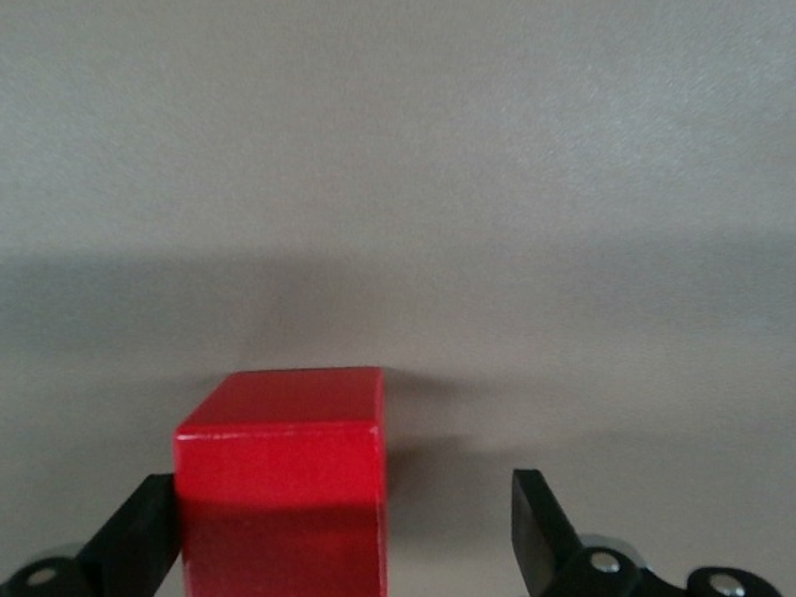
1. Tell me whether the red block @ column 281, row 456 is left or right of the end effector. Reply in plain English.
Left, that's it.
